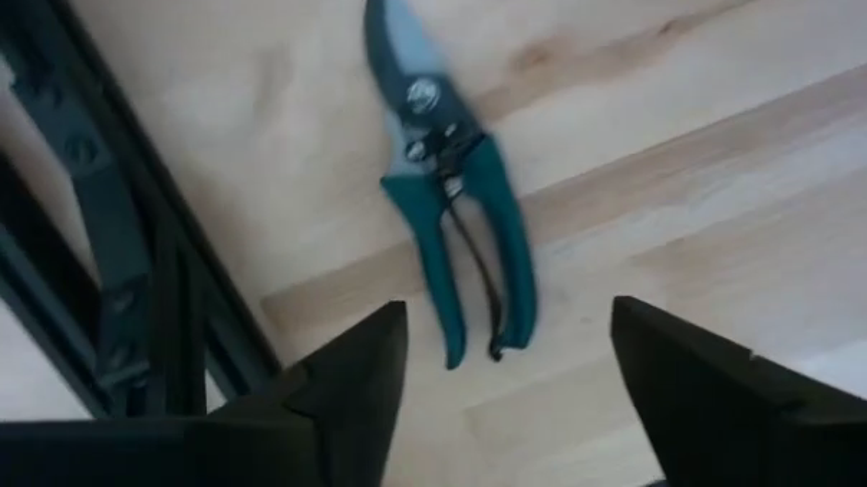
Prompt: Tell me how much farther the gripper must advance to line up with the pruning shears at pixel (434, 247). Measure in inches. Round it. Write numbers in words.
Response: four inches

Prompt: Where does the pruning shears at pixel (434, 247) sit, left or right, with respect to the gripper?
Response: left

